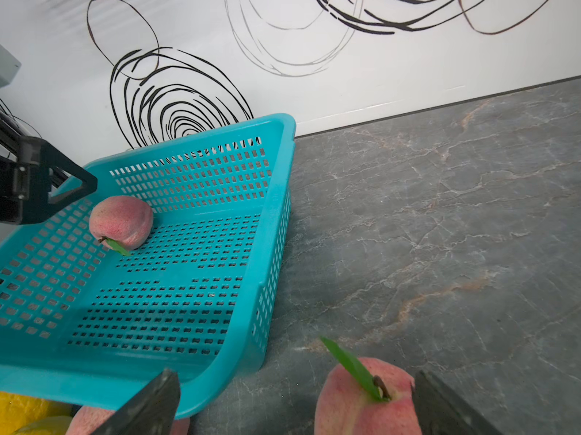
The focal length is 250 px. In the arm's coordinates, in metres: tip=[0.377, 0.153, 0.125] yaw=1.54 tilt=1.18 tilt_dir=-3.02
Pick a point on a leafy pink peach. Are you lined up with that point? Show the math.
Leafy pink peach: pixel (366, 408)
Going straight down, the gripper lands at: (334, 380)
Offset right in the picture ~ 0.016 m
Offset up in the picture ~ -0.013 m
Picture right, in the arm's axes = (cos(yaw), sin(yaw)) = (cos(1.54), sin(1.54)) = (0.031, 1.000)
Picture up, in the arm's axes = (-sin(yaw), cos(yaw)) = (-1.000, 0.031)
Move = offset right * picture right + offset up * picture up = 0.016 * (0.031, 1.000) + (-0.013) * (-1.000, 0.031) = (0.013, 0.016) m
Target = tip + move = (0.377, 0.153) + (0.013, 0.016) = (0.390, 0.169) m
Distance to move = sqrt(0.013**2 + 0.016**2) = 0.021 m
Lined up (within 0.02 m)? 0.021 >= 0.02, so no
